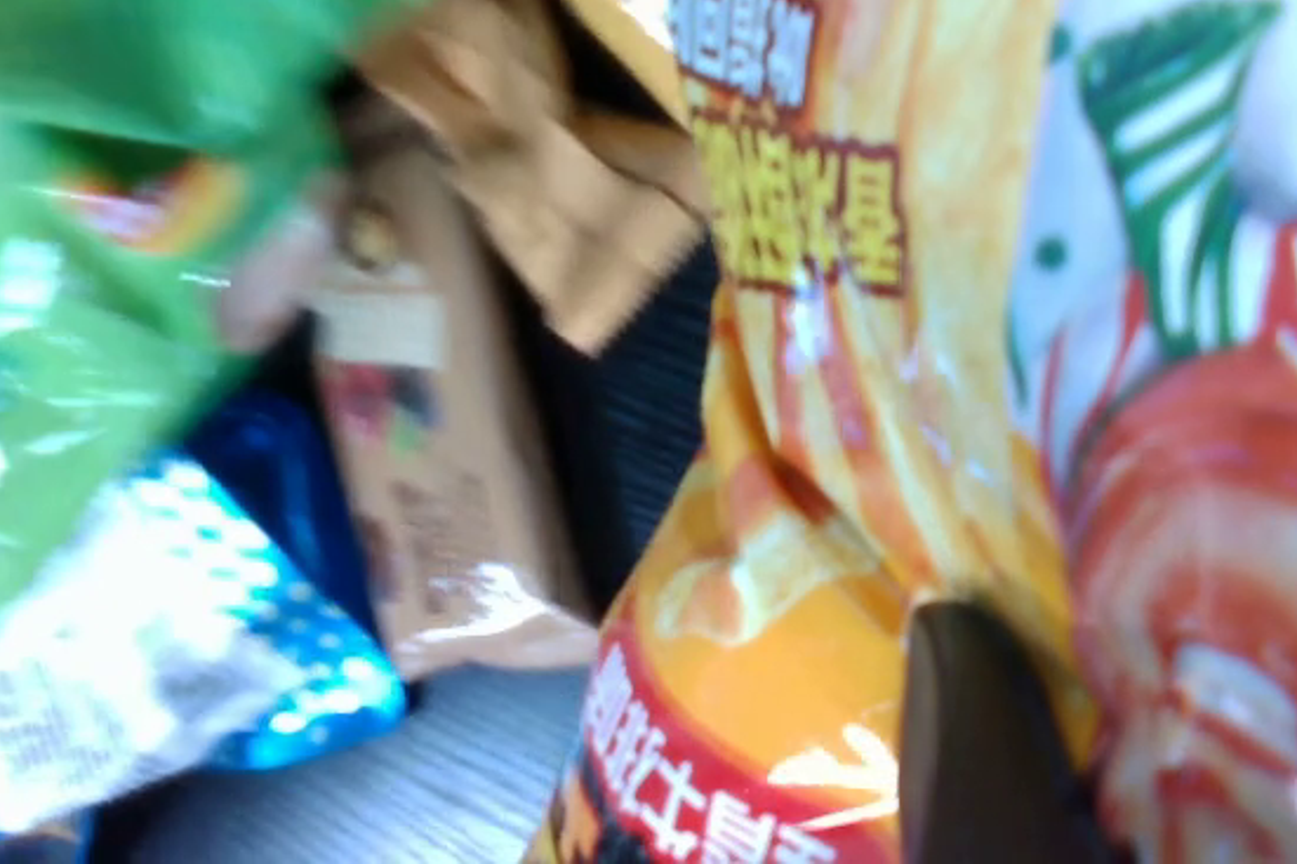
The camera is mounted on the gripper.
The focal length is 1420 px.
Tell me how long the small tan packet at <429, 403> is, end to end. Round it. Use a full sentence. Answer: The longest measurement of the small tan packet at <429, 403> is around 12 cm.
